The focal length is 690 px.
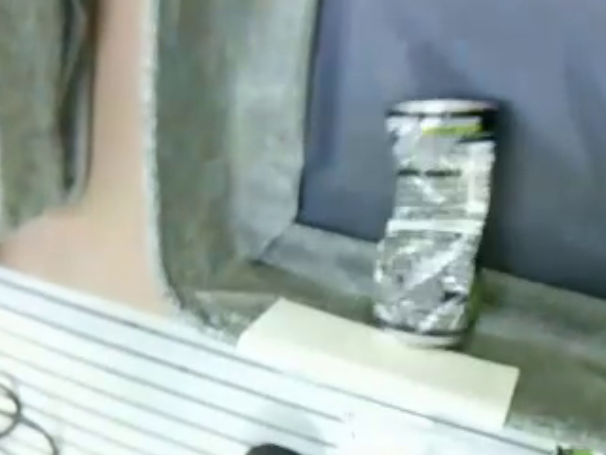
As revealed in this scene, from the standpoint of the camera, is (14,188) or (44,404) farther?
(44,404)

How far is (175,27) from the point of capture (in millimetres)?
282

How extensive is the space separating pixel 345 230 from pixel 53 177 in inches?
6.75

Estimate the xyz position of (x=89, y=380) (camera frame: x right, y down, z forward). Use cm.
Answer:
(-21.7, 14.8, 66.6)

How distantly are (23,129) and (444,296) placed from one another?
229 millimetres

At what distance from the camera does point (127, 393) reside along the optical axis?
65.4 cm

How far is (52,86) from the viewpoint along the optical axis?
0.361 metres

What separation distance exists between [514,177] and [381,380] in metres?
0.117

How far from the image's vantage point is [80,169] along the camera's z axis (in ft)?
1.339

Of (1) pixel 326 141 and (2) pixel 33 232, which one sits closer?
(1) pixel 326 141

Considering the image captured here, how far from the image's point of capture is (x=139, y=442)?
0.670m

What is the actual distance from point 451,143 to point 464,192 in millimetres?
22

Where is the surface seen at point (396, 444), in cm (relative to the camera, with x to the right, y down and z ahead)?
(7.8, 18.3, 56.1)

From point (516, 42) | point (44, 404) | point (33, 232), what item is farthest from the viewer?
point (44, 404)

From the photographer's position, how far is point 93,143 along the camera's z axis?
409 millimetres

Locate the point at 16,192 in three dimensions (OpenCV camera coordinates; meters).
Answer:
(-0.153, -0.022, 0.350)

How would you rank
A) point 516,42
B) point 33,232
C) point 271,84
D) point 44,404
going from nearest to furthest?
point 516,42
point 271,84
point 33,232
point 44,404

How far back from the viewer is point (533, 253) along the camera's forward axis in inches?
13.05

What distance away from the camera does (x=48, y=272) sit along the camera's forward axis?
0.456m

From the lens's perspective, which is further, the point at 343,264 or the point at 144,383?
the point at 144,383

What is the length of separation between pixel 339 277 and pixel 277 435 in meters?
0.297

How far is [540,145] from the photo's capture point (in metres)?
0.314

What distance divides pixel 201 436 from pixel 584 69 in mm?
493
